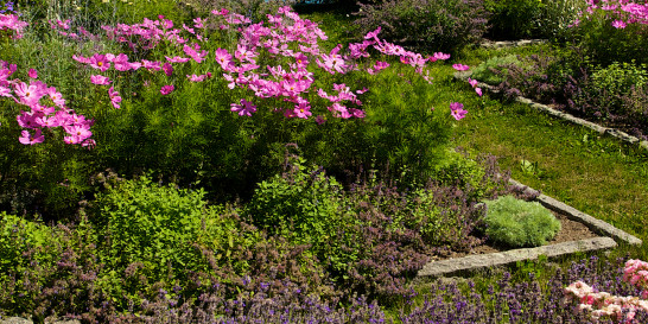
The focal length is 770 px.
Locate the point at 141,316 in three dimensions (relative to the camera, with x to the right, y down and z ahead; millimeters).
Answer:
(-683, 576, 2901)

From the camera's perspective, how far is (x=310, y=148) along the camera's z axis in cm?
401

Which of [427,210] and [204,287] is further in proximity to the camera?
[427,210]

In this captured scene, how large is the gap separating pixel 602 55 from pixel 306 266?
4.13 meters

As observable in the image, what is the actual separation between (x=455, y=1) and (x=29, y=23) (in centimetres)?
413

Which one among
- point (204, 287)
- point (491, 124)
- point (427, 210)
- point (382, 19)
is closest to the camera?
point (204, 287)

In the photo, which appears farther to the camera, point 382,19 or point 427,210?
point 382,19

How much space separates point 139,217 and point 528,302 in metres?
1.62

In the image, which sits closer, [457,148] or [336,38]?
[457,148]

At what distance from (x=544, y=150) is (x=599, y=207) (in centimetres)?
93

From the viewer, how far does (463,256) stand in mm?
3803

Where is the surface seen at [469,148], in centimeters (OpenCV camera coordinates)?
(90, -8, 483)

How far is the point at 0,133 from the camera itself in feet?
11.5

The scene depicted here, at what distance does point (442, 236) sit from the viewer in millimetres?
3819

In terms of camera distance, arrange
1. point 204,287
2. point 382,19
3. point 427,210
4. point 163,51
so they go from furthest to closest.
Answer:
point 382,19 > point 163,51 > point 427,210 > point 204,287

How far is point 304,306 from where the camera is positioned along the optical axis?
3121mm

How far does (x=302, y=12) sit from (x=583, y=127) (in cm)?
505

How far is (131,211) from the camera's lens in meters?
3.29

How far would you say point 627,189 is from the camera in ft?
15.9

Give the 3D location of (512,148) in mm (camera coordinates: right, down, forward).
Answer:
(1318, -94, 5478)

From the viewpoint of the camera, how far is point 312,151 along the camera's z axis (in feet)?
13.2

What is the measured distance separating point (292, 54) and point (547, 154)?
221 centimetres

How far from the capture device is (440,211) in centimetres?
391
